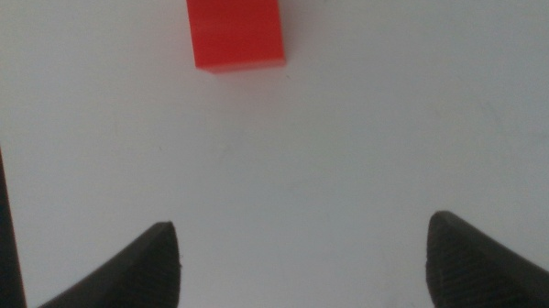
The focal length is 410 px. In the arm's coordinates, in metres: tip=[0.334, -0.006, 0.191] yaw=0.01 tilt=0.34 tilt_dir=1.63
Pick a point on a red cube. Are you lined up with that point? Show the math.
Red cube: at (233, 5)
Going straight down, the gripper lands at: (306, 174)
Offset right in the image ≈ -0.037 m
Offset up in the image ≈ 0.101 m
Image right, in the arm's axes = (cos(yaw), sin(yaw)) = (cos(0.01), sin(0.01)) = (1.000, 0.010)
Image up, in the arm's axes = (-sin(yaw), cos(yaw)) = (-0.010, 1.000)
Move = offset right × image right + offset up × image up = -0.037 × (1.000, 0.010) + 0.101 × (-0.010, 1.000) = (-0.038, 0.101) m
Target = tip + move = (0.334, -0.006) + (-0.038, 0.101) = (0.296, 0.095) m
Length of the move = √((-0.038)² + 0.101²) = 0.108 m
Lined up (within 0.02 m)? 0.108 ≥ 0.02, so no
